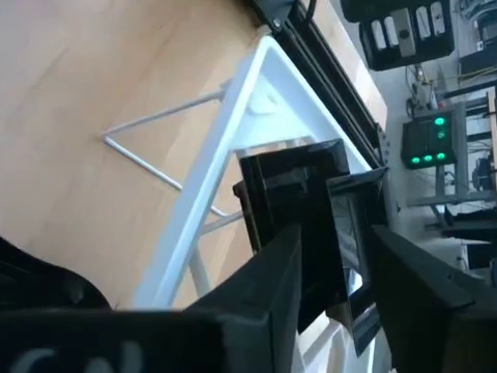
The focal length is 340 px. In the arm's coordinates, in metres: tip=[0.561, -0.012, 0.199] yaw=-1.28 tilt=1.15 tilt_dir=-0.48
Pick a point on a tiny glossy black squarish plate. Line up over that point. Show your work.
Tiny glossy black squarish plate: pixel (293, 197)
Spot straight below the gripper: (317, 244)
Offset right in the image ≈ -0.008 m
Offset up in the image ≈ 0.016 m
Image right, in the arm's axes = (cos(yaw), sin(yaw)) = (cos(-1.28), sin(-1.28)) = (0.287, -0.958)
Image up, in the arm's axes = (-sin(yaw), cos(yaw)) = (0.958, 0.287)
Move = offset right · image right + offset up · image up = -0.008 · (0.287, -0.958) + 0.016 · (0.958, 0.287) = (0.013, 0.012) m
Goal = tip + move = (0.561, -0.012) + (0.013, 0.012) = (0.574, 0.000) m
Distance to move = √(0.013² + 0.012²) = 0.018 m
Lined up to begin with (within 0.02 m)? 0.018 < 0.02, so yes
